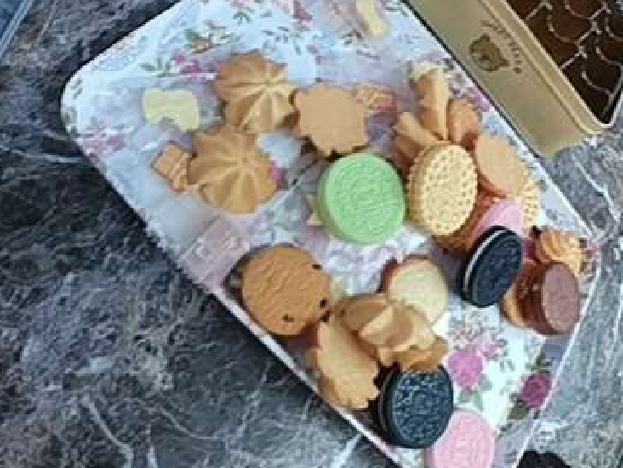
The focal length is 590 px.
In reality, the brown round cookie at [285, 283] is 1.5 inches wide.
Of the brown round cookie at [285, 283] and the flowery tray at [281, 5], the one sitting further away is the flowery tray.
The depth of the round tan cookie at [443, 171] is 11.2 inches.
